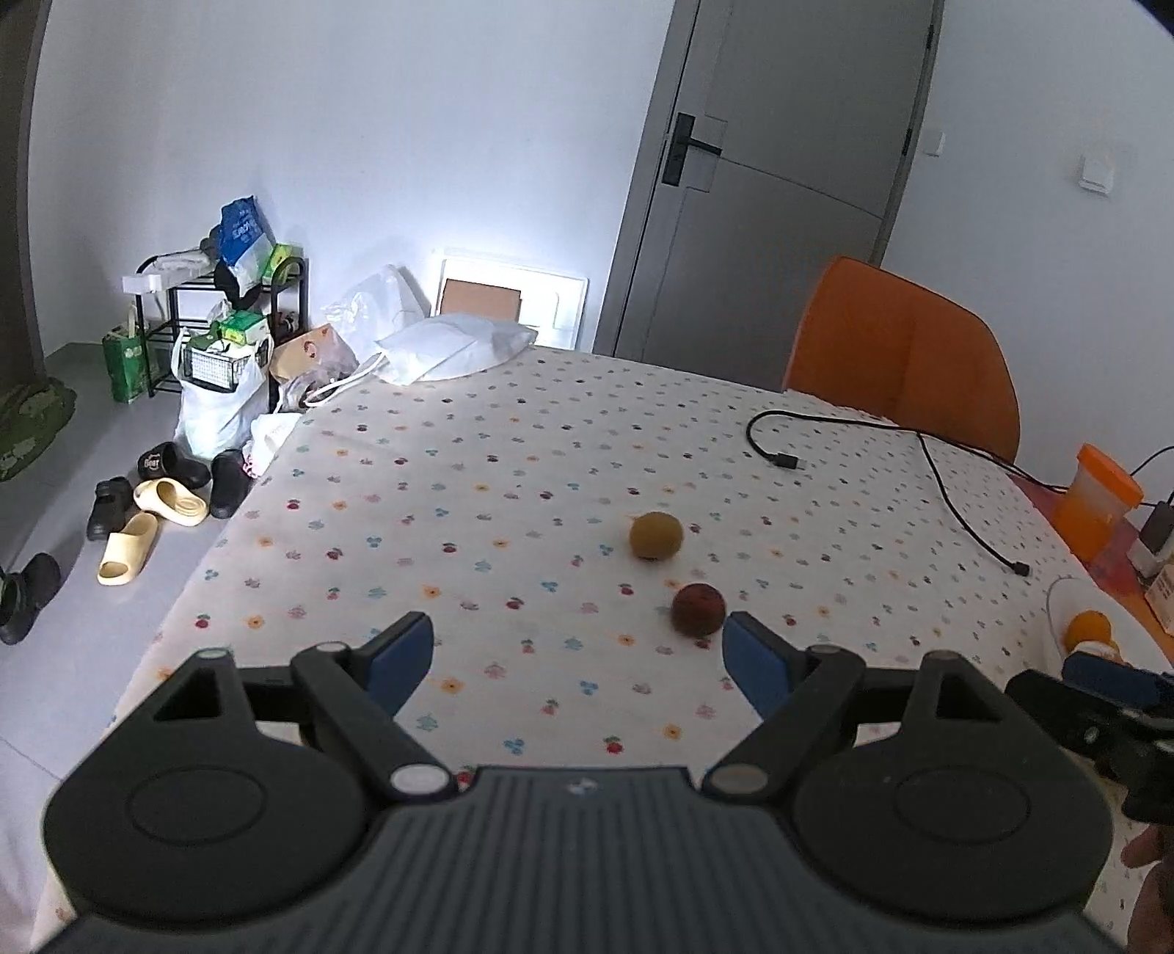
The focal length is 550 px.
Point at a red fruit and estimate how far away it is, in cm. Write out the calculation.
Position in the image: (699, 610)
Edges: (689, 638), (707, 584)
Span in the image = √((707 − 689)² + (638 − 584)²) = 57 px
Real span ≈ 2.7 cm
Distance = focal length × real span ÷ span in the image = 550 × 2.7 ÷ 57 = 26.1 cm
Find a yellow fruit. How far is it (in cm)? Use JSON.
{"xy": [655, 536], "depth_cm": 28.3}
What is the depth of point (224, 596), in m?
0.205
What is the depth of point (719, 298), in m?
1.667
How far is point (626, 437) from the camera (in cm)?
40.1
